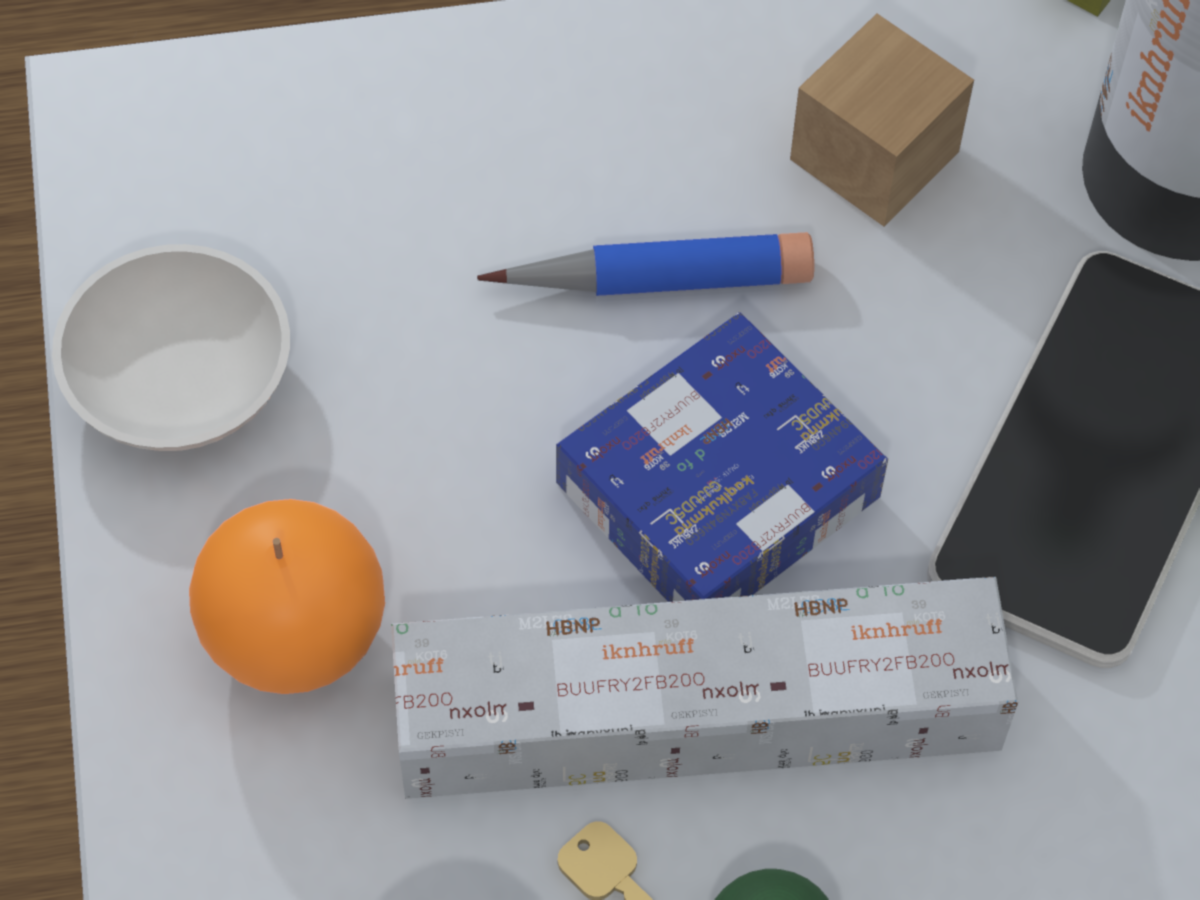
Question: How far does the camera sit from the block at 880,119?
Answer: The camera is 986 millimetres from the block at 880,119.

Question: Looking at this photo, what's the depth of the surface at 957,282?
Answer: I'd say 1006 millimetres.

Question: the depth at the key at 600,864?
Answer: 894 millimetres or so.

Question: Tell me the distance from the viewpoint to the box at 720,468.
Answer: Estimated at 935 millimetres.

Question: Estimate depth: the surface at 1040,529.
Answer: Roughly 948 millimetres.

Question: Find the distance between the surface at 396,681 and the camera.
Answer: Approximately 884 millimetres.

